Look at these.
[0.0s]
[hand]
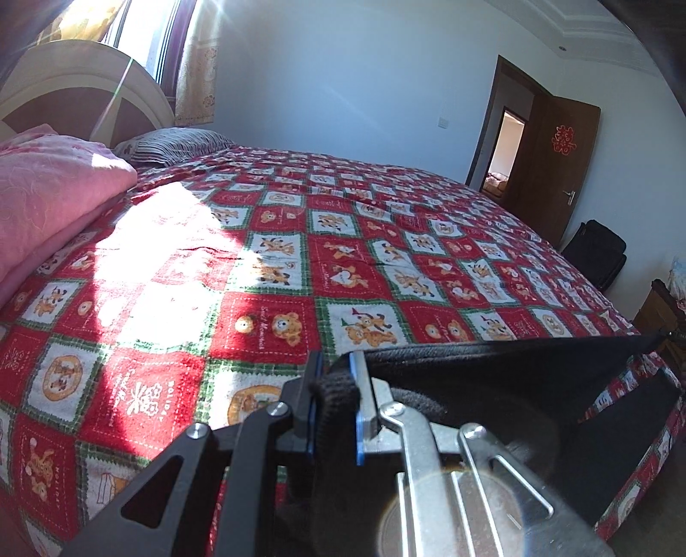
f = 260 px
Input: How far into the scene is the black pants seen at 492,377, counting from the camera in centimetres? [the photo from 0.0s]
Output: 13.7
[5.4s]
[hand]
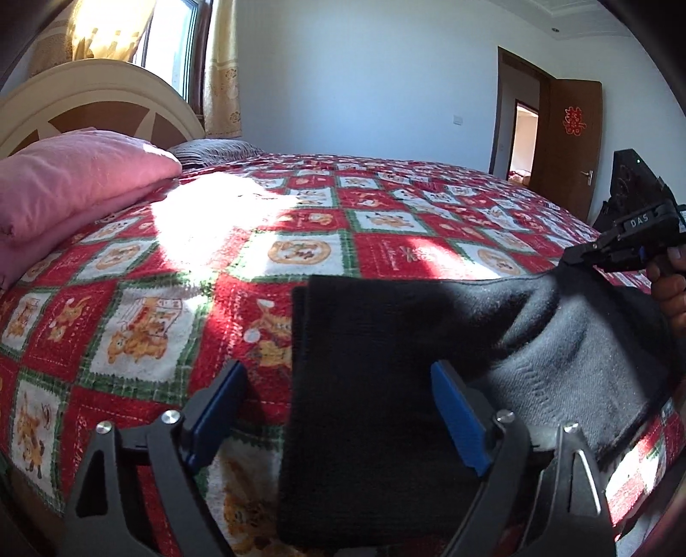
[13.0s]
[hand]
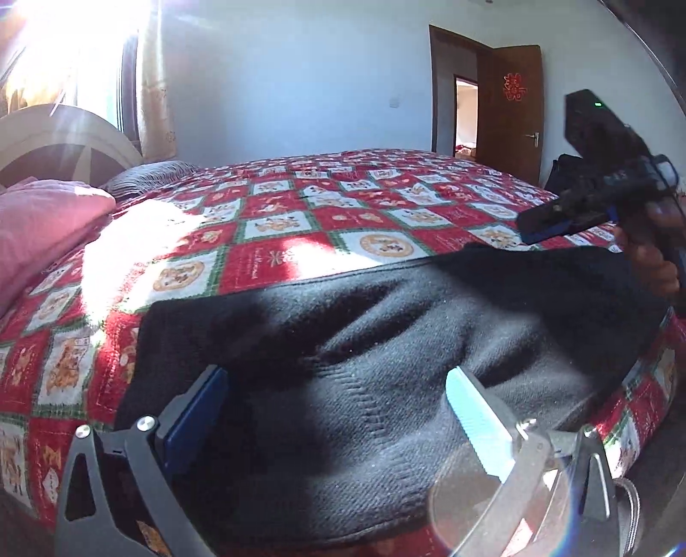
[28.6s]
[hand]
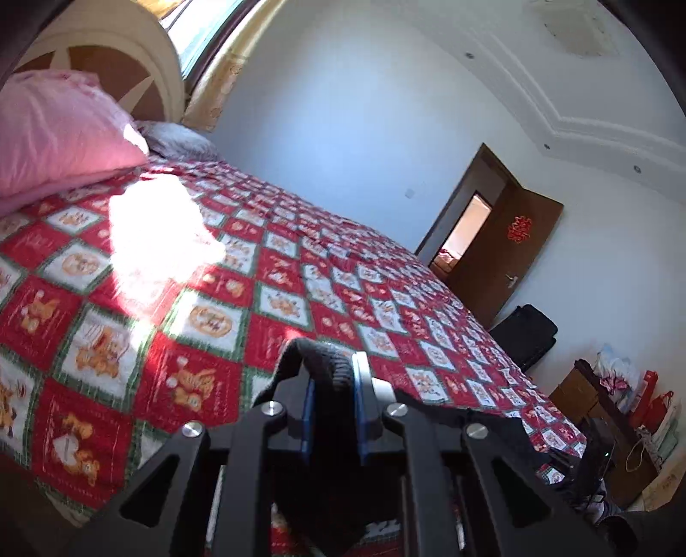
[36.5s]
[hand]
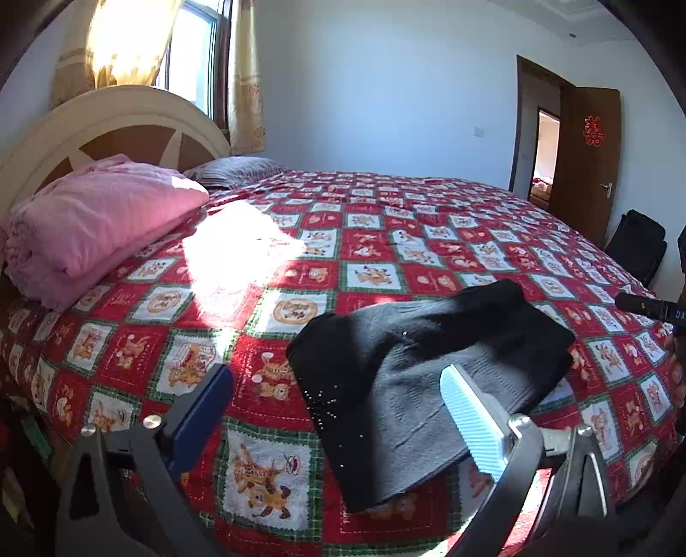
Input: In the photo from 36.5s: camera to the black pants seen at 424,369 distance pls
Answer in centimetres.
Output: 20.2
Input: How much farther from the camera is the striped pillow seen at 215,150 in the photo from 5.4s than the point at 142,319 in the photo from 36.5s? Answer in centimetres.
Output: 64.5
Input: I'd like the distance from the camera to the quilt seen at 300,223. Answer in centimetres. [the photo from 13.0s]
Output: 29.3
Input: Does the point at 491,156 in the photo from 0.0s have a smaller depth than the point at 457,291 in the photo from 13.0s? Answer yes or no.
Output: no
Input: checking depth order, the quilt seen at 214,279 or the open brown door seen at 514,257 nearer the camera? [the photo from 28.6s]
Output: quilt
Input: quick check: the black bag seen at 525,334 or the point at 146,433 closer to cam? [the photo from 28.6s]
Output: point at 146,433
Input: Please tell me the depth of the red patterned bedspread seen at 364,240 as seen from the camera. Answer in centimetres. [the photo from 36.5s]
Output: 50.2
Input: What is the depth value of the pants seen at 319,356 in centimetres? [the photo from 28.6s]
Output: 10.2
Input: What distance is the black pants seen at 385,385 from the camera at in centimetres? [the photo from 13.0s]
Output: 11.6
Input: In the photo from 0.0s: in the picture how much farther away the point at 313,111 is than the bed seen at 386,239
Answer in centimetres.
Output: 130.7
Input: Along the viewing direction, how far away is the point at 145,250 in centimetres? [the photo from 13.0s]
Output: 26.5
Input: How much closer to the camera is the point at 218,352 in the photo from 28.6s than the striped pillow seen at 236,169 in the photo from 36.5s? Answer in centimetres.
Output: 80.4
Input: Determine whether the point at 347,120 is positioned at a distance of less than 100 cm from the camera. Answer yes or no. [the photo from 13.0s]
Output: no
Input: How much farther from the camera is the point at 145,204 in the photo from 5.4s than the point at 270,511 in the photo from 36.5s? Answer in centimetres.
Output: 22.8
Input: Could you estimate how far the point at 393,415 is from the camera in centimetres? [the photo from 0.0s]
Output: 7.4
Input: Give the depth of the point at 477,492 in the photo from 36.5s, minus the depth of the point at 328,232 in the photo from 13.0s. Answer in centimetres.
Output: -12.9
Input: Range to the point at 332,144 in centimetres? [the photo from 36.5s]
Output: 205.4
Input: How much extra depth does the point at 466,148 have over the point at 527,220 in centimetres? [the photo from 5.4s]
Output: 159.0
